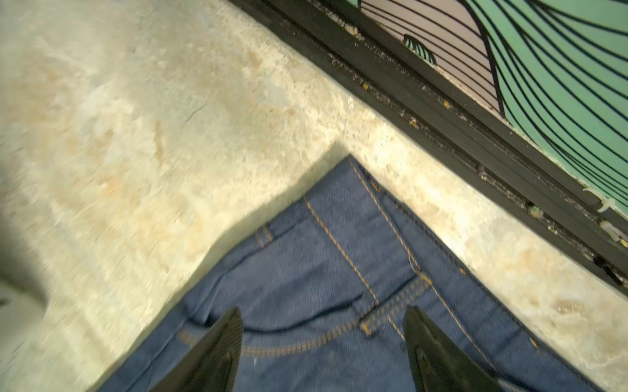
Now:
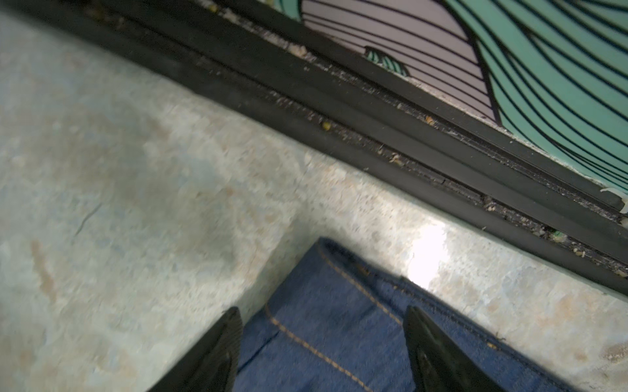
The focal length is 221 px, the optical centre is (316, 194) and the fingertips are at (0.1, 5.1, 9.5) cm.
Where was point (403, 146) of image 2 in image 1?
[421, 112]
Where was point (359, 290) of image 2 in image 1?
[371, 197]
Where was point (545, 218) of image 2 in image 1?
[525, 192]
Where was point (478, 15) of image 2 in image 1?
[488, 15]
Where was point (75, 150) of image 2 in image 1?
[198, 64]
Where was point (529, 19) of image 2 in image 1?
[523, 23]
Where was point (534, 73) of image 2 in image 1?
[529, 73]
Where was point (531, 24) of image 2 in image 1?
[525, 27]
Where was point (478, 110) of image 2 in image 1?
[487, 101]
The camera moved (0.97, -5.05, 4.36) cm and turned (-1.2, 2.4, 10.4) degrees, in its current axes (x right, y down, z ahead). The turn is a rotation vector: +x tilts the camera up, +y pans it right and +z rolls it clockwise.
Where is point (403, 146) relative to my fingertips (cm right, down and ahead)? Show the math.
Same point in image 1: (421, 112)
Lens distortion: small
With the camera's turn undone = (421, 112) rotated by (1.2, -2.4, -10.4) degrees = (394, 91)
Disparity in y = 91 - 146 = -55 px
Pixels from centre = 91 - 194 = -103 px
Depth = (focal length × move down - pixels from centre × move ahead) / disparity = (221 × (-5.05) - (-103) × 4.36) / (-55) = (-1116.05 - (-449.08)) / (-55) = -666.97 / (-55) = 12.1 cm
Right of the camera = (x - centre x) × depth / focal length = (403 - 316) × 12.1 / 221 = 4.8 cm
Down from the camera = (y - centre y) × depth / focal length = (146 - 194) × 12.1 / 221 = -2.6 cm
Offset = (right, down, depth) - fingertips = (4.8, -2.6, 12.1) - (0.1, 5.1, 9.5) = (4.7, -7.7, 2.6) cm
If I closed now, would that point be between the fingertips? no
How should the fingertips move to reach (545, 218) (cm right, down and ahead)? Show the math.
Same point in image 1: (525, 192)
Lens distortion: small
With the camera's turn undone = (525, 192) rotated by (1.2, -2.4, -10.4) degrees = (505, 152)
Disparity in y = 152 - 218 = -66 px
Pixels from centre = 152 - 194 = -42 px
Depth = (focal length × move down - pixels from centre × move ahead) / disparity = (221 × (-5.05) - (-42) × 4.36) / (-66) = (-1116.05 - (-183.12)) / (-66) = -932.93 / (-66) = 14.1 cm
Right of the camera ≈ 14.7 cm
Down from the camera ≈ 1.4 cm
Offset = (right, down, depth) - fingertips = (14.7, 1.4, 14.1) - (0.1, 5.1, 9.5) = (14.6, -3.7, 4.6) cm
If I closed now, would that point be between the fingertips? no
